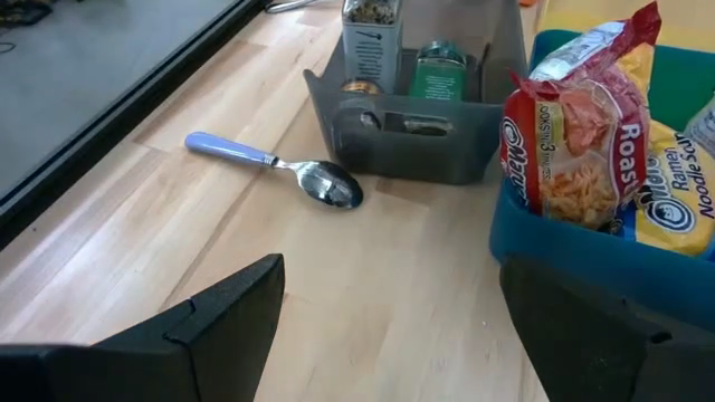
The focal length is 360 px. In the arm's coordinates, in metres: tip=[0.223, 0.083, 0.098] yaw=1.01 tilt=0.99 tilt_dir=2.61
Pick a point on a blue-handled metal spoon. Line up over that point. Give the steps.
Blue-handled metal spoon: pixel (326, 182)
Where the gripper would land: (389, 361)
Error right in the picture ≈ -0.039 m
Error up in the picture ≈ 0.119 m
Picture right, in the arm's axes = (cos(yaw), sin(yaw)) = (cos(1.01), sin(1.01)) = (0.532, 0.847)
Picture up, in the arm's axes = (-sin(yaw), cos(yaw)) = (-0.847, 0.532)
Move = error right × picture right + error up × picture up = -0.039 × (0.532, 0.847) + 0.119 × (-0.847, 0.532) = (-0.122, 0.030) m
Target = tip + move = (0.223, 0.083) + (-0.122, 0.030) = (0.101, 0.113) m
Length of the move = √((-0.122)² + 0.030²) = 0.126 m
Lined up before the move (within 0.02 m)? 0.126 ≥ 0.02, so no
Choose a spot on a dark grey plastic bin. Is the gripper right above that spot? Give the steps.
Dark grey plastic bin: pixel (448, 158)
Where the gripper would land: (389, 361)
Error right in the picture ≈ 0.047 m
Error up in the picture ≈ 0.124 m
Picture right, in the arm's axes = (cos(yaw), sin(yaw)) = (cos(1.01), sin(1.01)) = (0.532, 0.847)
Picture up, in the arm's axes = (-sin(yaw), cos(yaw)) = (-0.847, 0.532)
Move = error right × picture right + error up × picture up = 0.047 × (0.532, 0.847) + 0.124 × (-0.847, 0.532) = (-0.080, 0.106) m
Target = tip + move = (0.223, 0.083) + (-0.080, 0.106) = (0.143, 0.189) m
Length of the move = √((-0.080)² + 0.106²) = 0.133 m
Lined up (within 0.02 m)? 0.133 ≥ 0.02, so no
